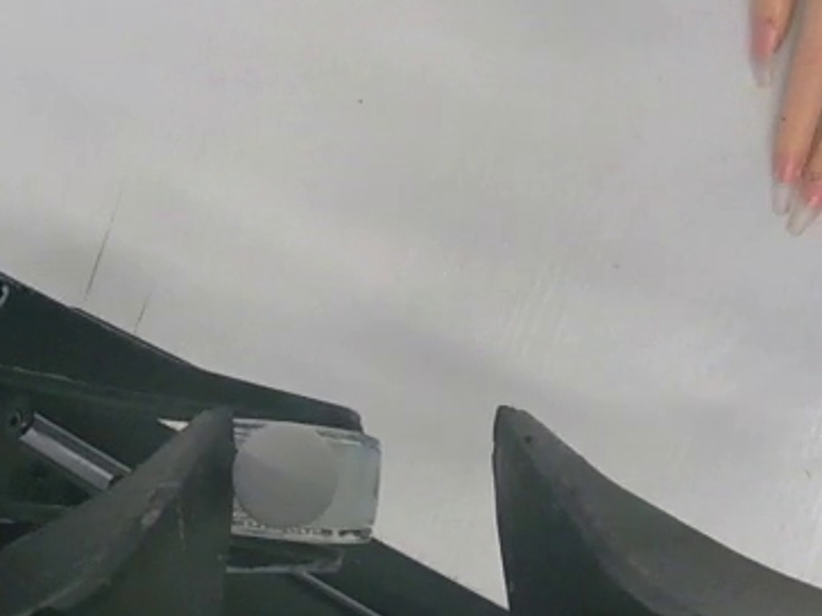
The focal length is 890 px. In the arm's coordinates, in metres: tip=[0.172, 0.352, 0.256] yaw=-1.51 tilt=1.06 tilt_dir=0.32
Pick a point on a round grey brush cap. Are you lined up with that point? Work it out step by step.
Round grey brush cap: pixel (286, 469)
Where the gripper would land if lowered straight down: (614, 434)
Gap right in the image ≈ -0.012 m
Gap up in the image ≈ -0.006 m
Image right, in the arm's axes = (cos(yaw), sin(yaw)) = (cos(-1.51), sin(-1.51)) = (0.061, -0.998)
Image up, in the arm's axes = (-sin(yaw), cos(yaw)) = (0.998, 0.061)
Move = gap right × image right + gap up × image up = -0.012 × (0.061, -0.998) + (-0.006) × (0.998, 0.061) = (-0.007, 0.012) m
New position = tip + move = (0.172, 0.352) + (-0.007, 0.012) = (0.165, 0.364) m
Distance to move = √((-0.007)² + 0.012²) = 0.014 m
Lined up (within 0.02 m)? 0.014 < 0.02, so yes
